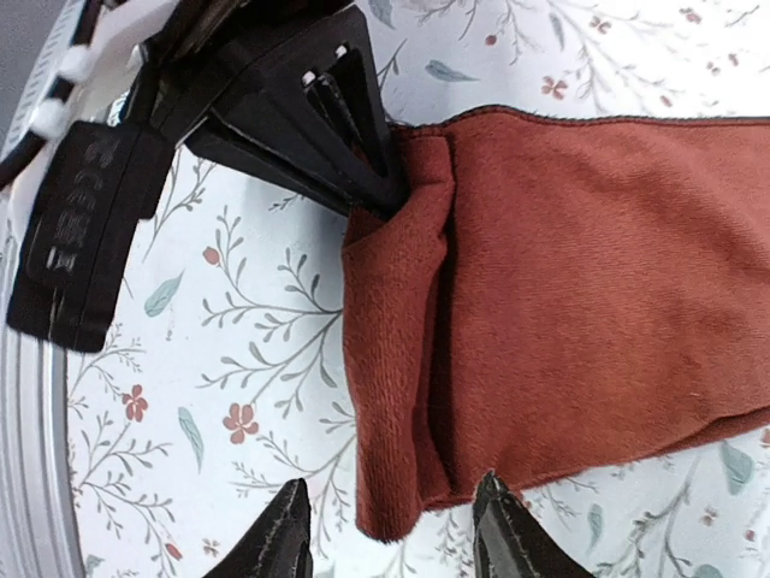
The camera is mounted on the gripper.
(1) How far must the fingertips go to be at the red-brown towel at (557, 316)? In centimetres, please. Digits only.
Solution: 9.1
